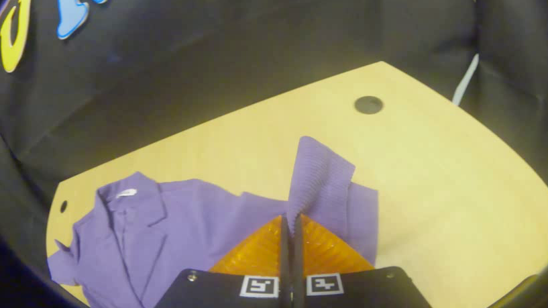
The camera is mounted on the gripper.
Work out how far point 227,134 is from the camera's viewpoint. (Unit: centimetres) 37.4 cm
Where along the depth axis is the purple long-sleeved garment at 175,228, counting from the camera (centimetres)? 24.8 cm
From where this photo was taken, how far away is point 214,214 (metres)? 0.253 m
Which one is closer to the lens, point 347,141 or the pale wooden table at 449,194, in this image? the pale wooden table at 449,194
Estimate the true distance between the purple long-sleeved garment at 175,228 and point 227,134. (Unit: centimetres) 20.4 cm
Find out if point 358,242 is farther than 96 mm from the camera yes
